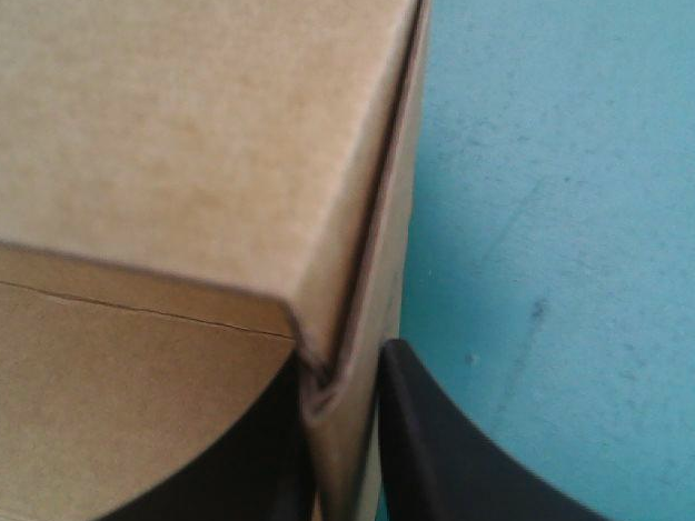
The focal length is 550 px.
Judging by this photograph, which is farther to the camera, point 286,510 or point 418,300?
point 418,300

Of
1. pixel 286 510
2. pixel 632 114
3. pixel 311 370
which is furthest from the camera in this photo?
pixel 632 114

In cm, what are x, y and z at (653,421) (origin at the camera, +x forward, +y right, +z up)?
(23.7, 12.9, -6.8)

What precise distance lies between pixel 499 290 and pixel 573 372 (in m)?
0.046

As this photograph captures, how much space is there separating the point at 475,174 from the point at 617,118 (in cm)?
6.3

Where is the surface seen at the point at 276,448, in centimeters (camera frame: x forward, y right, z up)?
(7.9, -1.0, -2.6)

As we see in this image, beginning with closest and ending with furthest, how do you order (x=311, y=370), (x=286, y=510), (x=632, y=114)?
(x=286, y=510) < (x=311, y=370) < (x=632, y=114)

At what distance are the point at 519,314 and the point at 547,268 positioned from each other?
0.024m

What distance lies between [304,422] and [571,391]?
0.189 meters

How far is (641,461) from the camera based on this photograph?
0.238m

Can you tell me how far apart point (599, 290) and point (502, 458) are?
181 mm

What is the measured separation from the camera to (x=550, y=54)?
235 mm

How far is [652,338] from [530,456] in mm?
72

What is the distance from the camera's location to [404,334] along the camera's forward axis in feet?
0.826

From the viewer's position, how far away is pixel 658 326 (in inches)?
9.22

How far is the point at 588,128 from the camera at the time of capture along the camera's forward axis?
234 mm

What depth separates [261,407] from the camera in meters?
0.090

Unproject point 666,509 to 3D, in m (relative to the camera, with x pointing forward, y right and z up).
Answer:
(0.238, 0.134, -0.105)

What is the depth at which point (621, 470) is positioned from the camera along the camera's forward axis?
240 millimetres

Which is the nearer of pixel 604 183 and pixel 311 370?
pixel 311 370

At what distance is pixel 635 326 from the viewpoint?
236 millimetres

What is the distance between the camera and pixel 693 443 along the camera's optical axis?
235mm
